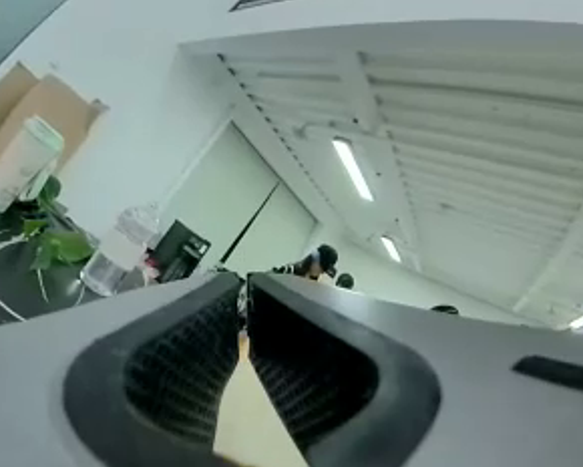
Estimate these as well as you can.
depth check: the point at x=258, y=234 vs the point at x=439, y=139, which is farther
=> The point at x=258, y=234.
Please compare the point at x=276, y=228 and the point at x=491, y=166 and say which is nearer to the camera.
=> The point at x=491, y=166.
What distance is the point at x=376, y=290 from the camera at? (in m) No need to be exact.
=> ~6.2 metres.
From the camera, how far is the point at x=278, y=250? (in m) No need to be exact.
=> ~5.9 metres.
